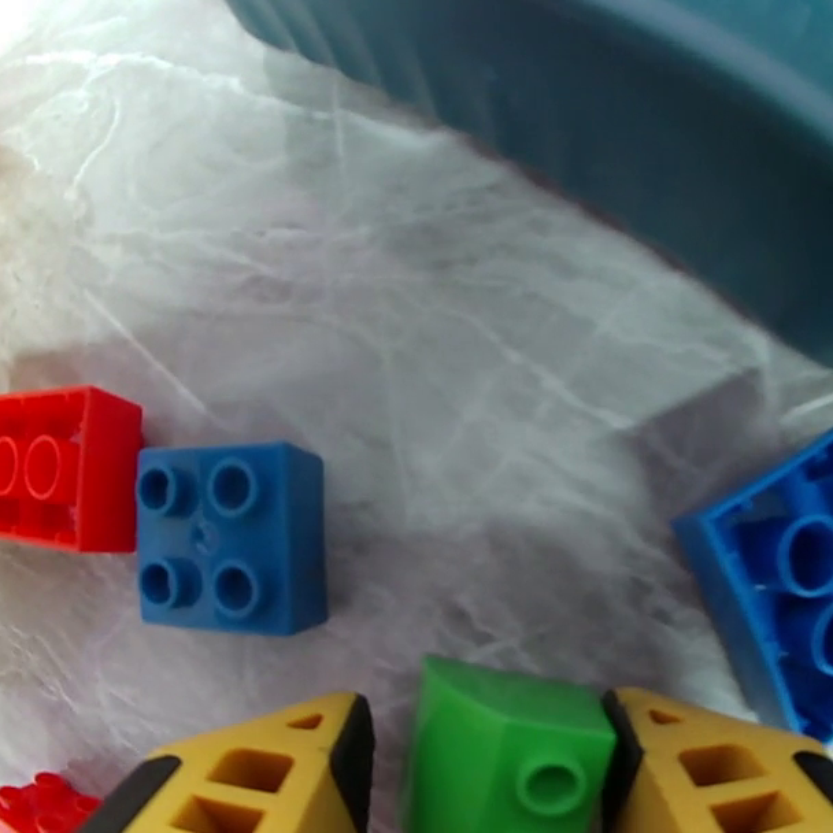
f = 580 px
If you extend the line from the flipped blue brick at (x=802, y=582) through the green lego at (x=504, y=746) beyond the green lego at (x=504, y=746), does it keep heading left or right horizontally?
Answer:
left
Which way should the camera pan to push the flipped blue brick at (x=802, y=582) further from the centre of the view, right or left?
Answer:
left
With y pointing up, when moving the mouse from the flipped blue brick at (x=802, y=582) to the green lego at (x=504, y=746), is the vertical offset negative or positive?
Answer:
negative
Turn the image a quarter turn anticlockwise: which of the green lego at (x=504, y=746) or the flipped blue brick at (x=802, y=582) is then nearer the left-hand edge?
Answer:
the flipped blue brick
